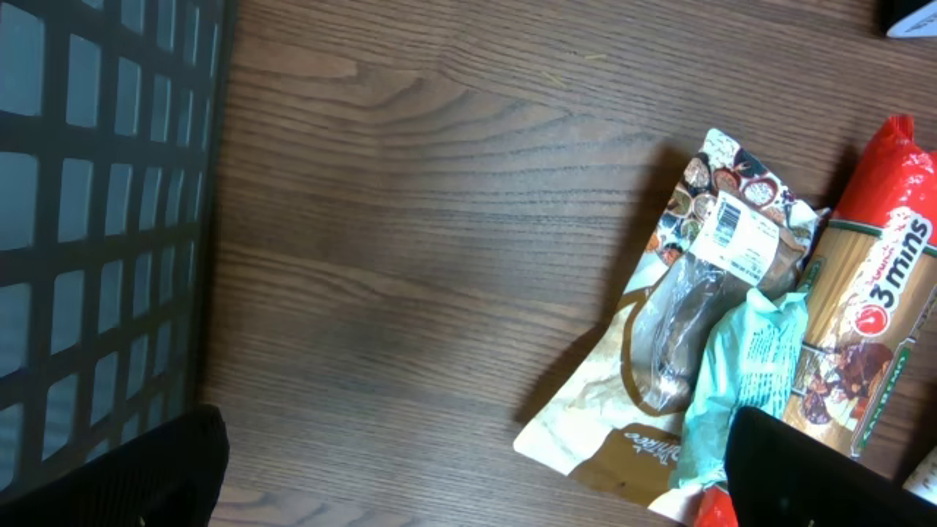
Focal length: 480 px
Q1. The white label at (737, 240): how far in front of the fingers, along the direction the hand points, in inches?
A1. About 7.0 inches.

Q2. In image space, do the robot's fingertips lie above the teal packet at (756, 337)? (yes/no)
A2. No.

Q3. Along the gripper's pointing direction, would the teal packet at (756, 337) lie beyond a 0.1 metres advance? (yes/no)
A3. Yes.

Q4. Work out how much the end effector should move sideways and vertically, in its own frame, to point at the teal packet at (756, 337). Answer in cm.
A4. Right 15.9 centimetres / down 7.9 centimetres.

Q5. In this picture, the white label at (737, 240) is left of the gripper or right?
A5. Right.

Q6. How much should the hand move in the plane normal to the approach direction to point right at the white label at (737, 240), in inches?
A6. Right 6.0 inches / down 1.3 inches.

